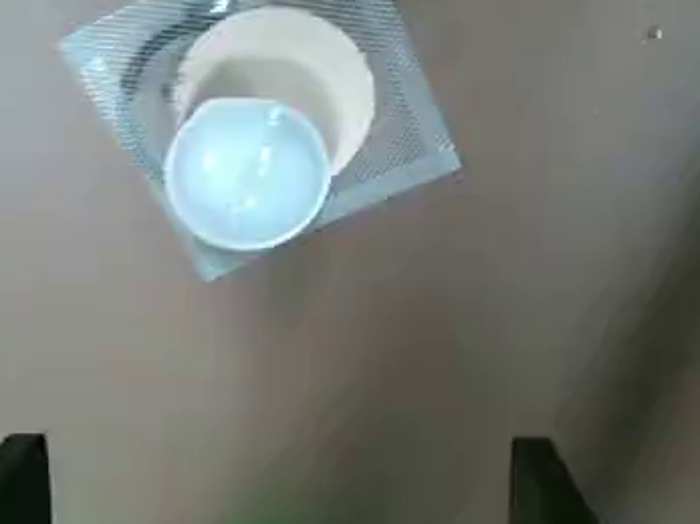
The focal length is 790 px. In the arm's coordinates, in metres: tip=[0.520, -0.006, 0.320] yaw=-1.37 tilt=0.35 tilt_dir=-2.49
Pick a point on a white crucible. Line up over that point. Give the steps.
White crucible: at (251, 174)
Going straight down, the gripper lands at: (243, 139)
Error right in the picture ~ 0.002 m
Error up in the picture ~ -0.015 m
Picture right, in the arm's axes = (cos(yaw), sin(yaw)) = (cos(-1.37), sin(-1.37)) = (0.199, -0.980)
Picture up, in the arm's axes = (-sin(yaw), cos(yaw)) = (0.980, 0.199)
Move = error right * picture right + error up * picture up = 0.002 * (0.199, -0.980) + (-0.015) * (0.980, 0.199) = (-0.014, -0.005) m
New position = tip + move = (0.520, -0.006) + (-0.014, -0.005) = (0.506, -0.011) m
Length of the move = sqrt((-0.014)**2 + (-0.005)**2) = 0.015 m
Lined up before the move (within 0.02 m)? 0.015 < 0.02, so yes
